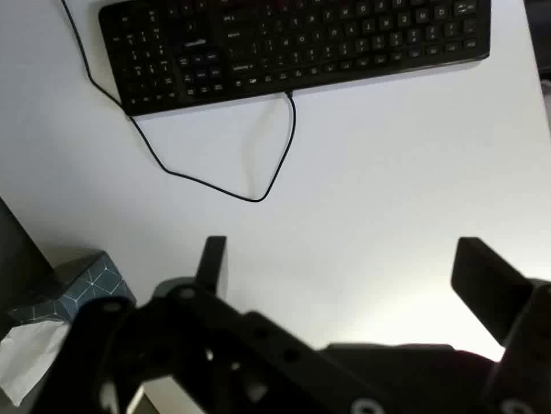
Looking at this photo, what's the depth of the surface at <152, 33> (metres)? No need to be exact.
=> I'd estimate 0.52 m.
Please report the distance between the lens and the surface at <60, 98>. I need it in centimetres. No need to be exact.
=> 60 cm or so.
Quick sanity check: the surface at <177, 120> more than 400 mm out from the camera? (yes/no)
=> Yes.
